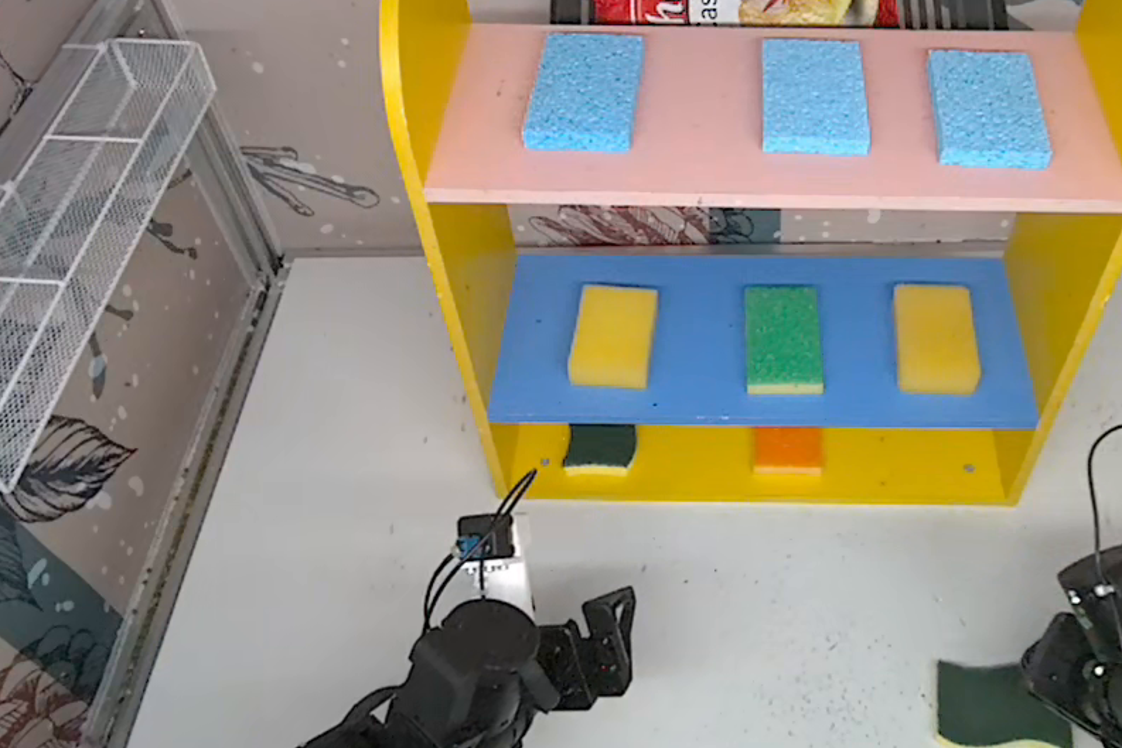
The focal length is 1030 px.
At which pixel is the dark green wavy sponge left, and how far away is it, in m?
(589, 443), 1.027 m
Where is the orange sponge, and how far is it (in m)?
(778, 450), 1.025 m
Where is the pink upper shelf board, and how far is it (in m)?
(699, 142), 0.740 m
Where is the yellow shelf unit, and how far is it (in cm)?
(703, 265), 127.1 cm
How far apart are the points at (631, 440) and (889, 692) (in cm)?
33.9
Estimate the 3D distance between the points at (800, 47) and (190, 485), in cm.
78.3
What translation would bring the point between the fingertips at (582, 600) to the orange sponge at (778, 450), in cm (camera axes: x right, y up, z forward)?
17.1, 9.4, 21.8
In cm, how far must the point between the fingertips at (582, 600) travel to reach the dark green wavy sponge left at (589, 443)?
24.2
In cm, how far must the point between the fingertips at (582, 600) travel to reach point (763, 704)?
19.8
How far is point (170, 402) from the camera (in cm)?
114.8
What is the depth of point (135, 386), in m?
1.022
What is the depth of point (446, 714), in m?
0.577
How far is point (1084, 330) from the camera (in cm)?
81.2
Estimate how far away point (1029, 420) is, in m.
0.908
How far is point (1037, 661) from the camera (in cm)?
75.8
